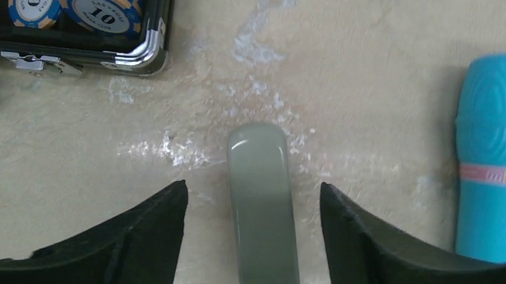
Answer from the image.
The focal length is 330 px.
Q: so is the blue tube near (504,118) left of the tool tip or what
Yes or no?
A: No.
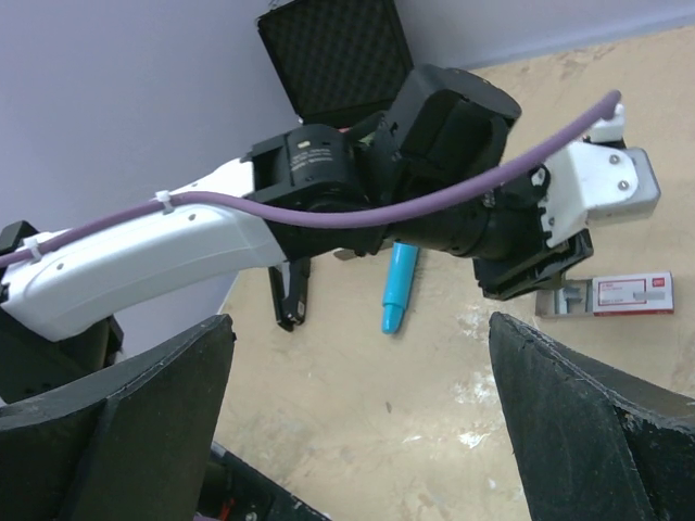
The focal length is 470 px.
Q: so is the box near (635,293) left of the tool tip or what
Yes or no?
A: No.
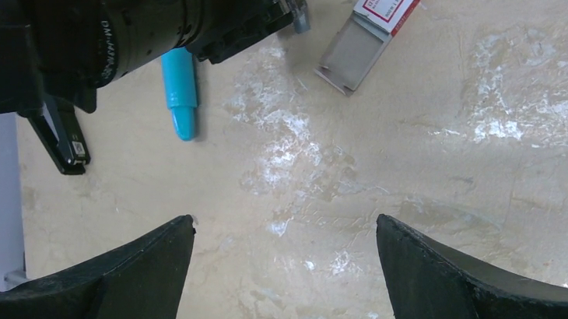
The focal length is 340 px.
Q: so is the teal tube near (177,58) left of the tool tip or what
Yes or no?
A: Yes.
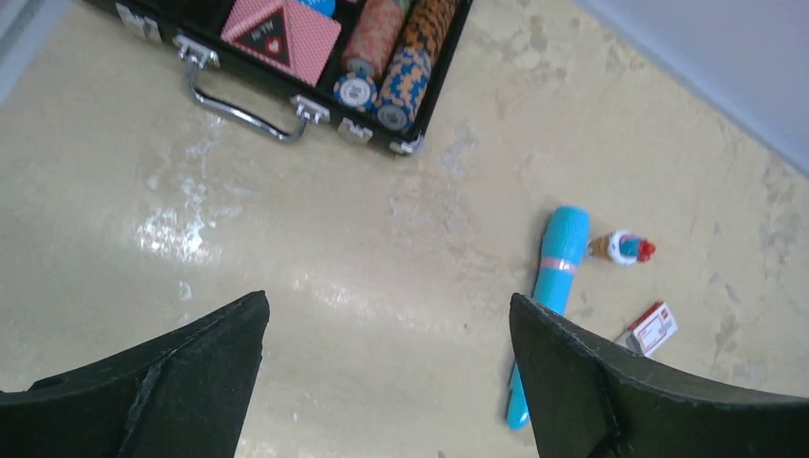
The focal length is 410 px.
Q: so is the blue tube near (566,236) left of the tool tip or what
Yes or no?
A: No.
